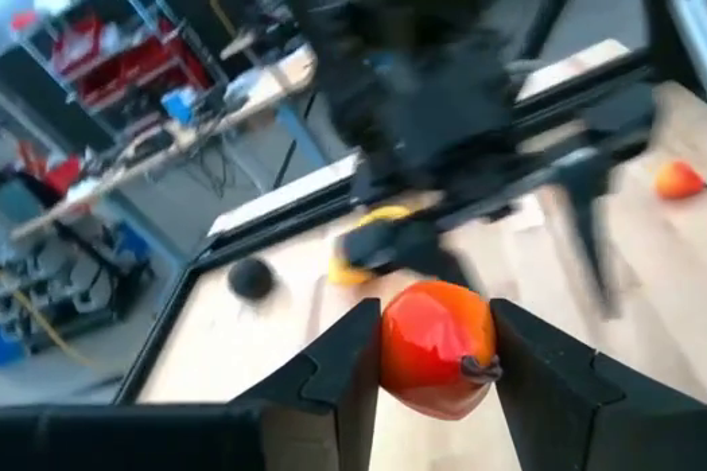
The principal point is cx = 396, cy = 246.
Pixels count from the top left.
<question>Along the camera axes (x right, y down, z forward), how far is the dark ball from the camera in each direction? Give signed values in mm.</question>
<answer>(-188, 37, 563)</answer>
